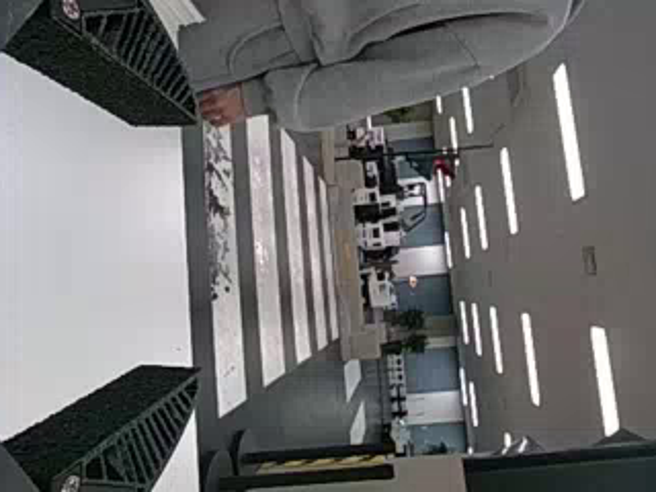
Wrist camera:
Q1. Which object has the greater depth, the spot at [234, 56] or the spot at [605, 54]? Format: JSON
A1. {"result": "spot at [605, 54]"}

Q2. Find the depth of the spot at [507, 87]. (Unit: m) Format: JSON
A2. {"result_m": 5.87}

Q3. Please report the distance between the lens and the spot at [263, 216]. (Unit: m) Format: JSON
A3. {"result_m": 3.49}

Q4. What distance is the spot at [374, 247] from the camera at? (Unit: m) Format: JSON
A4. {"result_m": 9.60}

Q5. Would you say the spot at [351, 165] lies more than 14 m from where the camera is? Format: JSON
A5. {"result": false}

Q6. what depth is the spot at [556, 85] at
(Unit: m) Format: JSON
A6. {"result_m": 3.99}

